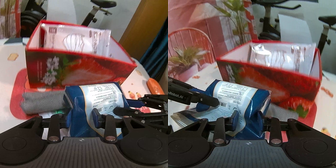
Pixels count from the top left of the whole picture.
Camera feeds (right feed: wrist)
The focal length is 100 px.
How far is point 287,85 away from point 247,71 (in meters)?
0.106

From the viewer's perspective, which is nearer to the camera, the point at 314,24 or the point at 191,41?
the point at 191,41

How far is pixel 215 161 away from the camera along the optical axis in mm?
35

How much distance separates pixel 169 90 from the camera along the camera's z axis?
10.2 centimetres

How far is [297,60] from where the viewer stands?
0.323m

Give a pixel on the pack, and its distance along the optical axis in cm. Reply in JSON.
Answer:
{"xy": [237, 98], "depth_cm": 15.3}

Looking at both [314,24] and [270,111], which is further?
[314,24]

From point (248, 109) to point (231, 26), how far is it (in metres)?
0.715

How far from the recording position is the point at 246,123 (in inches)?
5.29

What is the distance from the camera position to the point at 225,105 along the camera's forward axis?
0.158 m

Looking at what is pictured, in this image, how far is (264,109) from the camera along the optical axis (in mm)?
159

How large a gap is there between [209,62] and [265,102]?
1.894 feet

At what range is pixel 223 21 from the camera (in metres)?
0.571

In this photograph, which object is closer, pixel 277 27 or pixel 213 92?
pixel 213 92

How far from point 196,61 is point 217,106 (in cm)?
49.2

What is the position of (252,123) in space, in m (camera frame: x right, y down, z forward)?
(0.001, 0.057, 0.131)

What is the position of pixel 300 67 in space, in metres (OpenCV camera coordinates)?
(0.177, -0.061, 0.318)

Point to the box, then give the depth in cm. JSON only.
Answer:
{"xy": [272, 80], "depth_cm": 21.8}

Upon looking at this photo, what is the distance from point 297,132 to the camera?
6.1 centimetres

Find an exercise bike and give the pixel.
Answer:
(330, 28)
